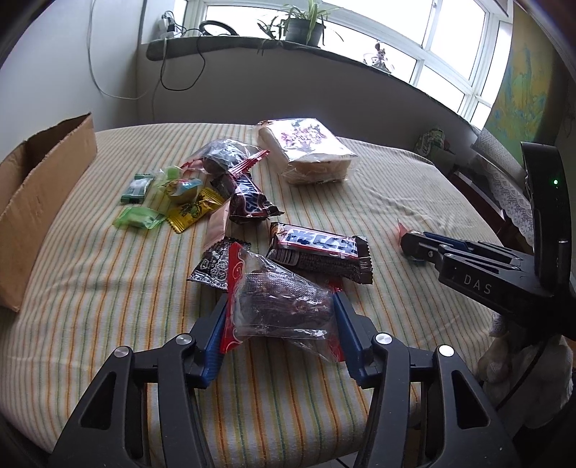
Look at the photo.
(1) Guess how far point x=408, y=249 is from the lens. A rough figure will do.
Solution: about 174 mm
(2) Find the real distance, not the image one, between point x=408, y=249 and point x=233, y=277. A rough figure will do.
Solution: about 152 mm
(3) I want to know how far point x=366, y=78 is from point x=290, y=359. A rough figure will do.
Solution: about 813 mm
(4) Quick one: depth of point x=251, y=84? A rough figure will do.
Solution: about 555 mm
